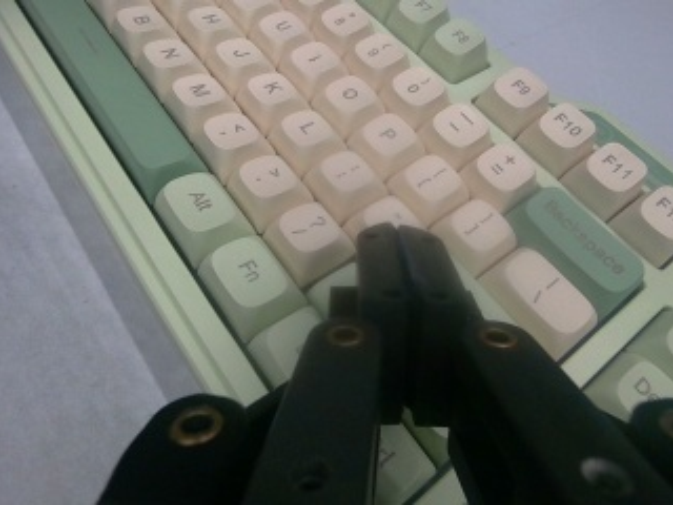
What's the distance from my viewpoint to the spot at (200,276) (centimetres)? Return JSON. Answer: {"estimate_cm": 11.2}
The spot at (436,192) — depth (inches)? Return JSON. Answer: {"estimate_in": 4.8}
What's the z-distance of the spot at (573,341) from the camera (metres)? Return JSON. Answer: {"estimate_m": 0.107}
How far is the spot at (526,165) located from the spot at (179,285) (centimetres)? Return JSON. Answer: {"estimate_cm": 9.8}
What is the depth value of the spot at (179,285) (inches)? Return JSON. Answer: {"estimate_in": 4.3}
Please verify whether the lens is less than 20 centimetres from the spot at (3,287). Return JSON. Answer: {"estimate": true}
